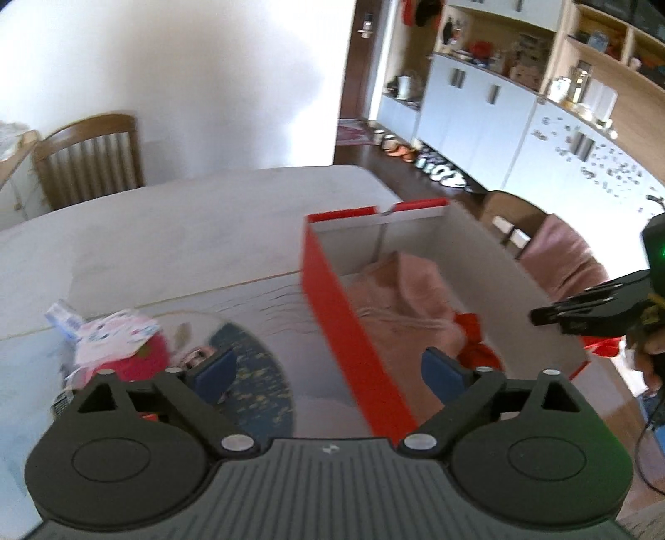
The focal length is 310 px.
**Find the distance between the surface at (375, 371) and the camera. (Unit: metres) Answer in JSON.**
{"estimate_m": 0.227}

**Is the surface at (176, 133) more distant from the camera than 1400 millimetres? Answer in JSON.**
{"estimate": false}

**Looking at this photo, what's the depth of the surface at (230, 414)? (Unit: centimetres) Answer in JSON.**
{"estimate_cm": 27.1}

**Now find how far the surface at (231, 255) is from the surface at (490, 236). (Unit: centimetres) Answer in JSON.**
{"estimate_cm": 34.0}

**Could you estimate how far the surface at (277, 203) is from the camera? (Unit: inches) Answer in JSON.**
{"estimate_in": 20.3}

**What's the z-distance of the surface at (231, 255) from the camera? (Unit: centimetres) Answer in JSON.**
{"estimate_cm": 41.8}

